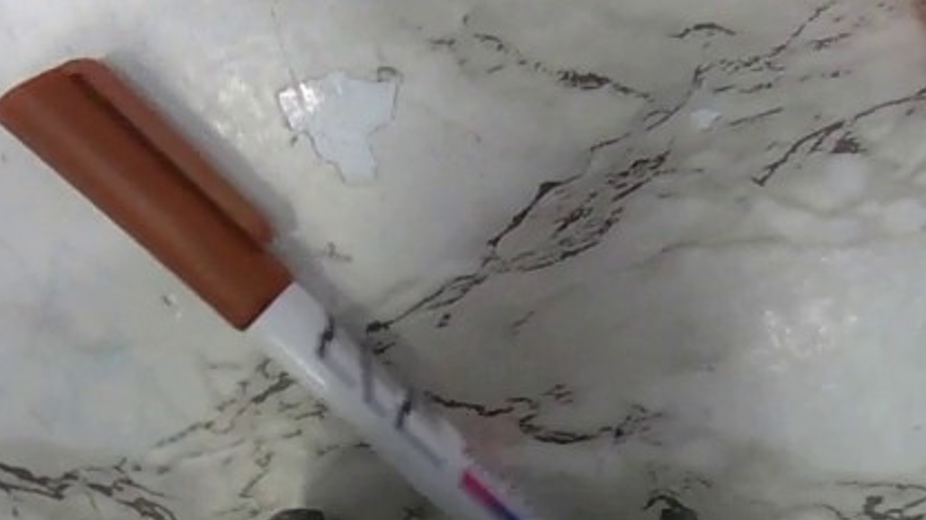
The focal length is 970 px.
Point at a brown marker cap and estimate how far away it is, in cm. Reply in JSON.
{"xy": [92, 127], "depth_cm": 12.2}
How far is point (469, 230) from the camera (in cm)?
13.4
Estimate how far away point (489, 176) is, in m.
0.131
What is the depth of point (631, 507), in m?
0.150
